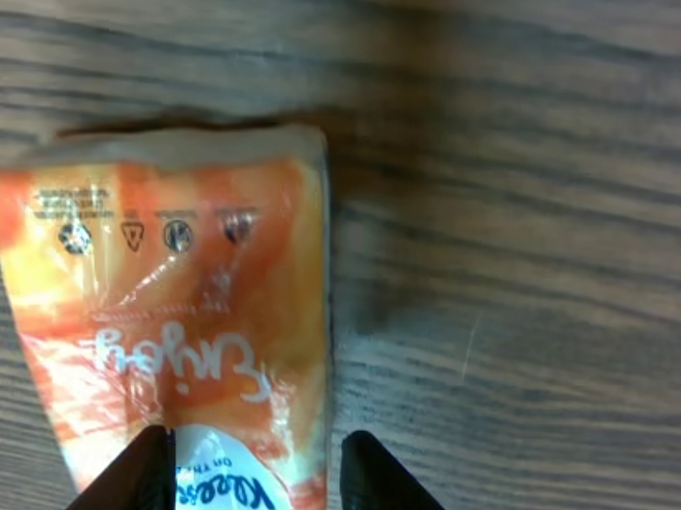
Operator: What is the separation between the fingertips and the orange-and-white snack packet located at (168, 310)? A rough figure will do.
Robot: about 3 cm
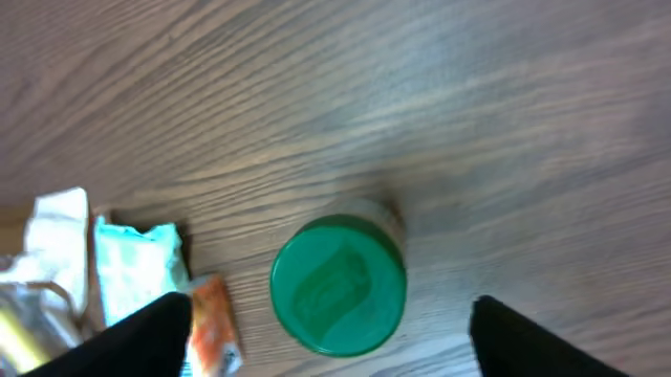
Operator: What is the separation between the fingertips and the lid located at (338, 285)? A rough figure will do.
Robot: about 4 cm
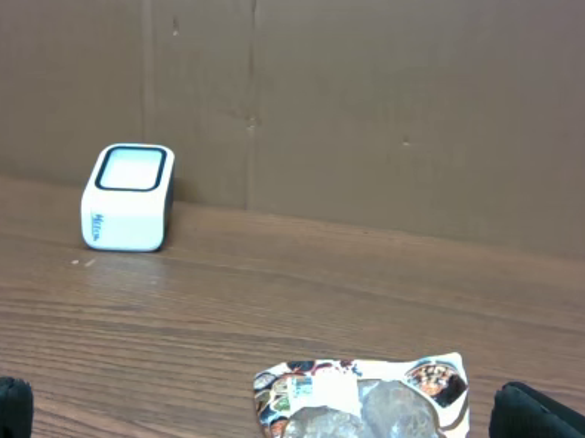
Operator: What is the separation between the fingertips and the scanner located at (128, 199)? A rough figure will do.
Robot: about 45 cm
